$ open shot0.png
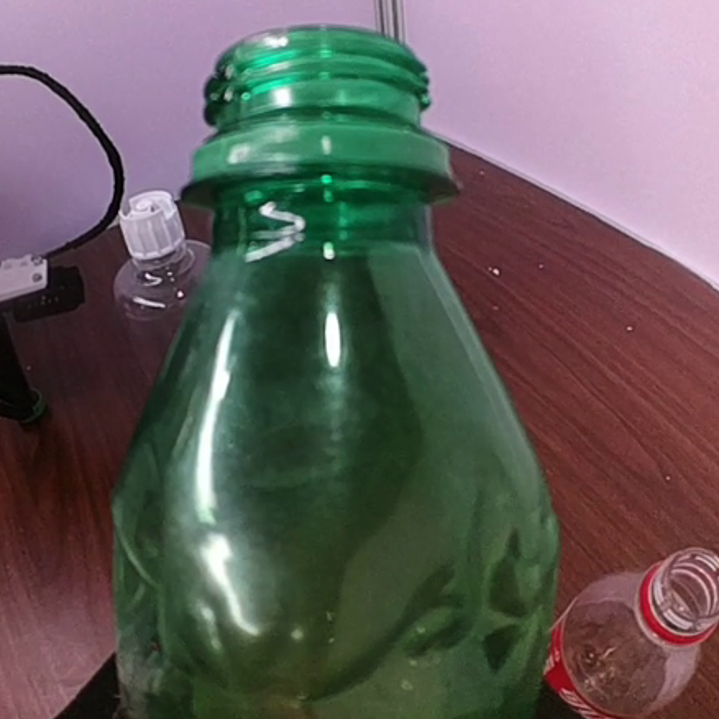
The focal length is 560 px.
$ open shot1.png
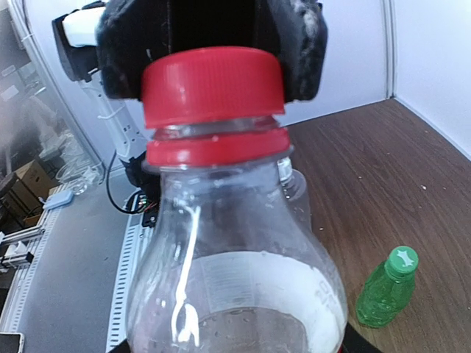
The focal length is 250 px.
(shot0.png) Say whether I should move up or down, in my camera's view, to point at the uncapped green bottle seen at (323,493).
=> up
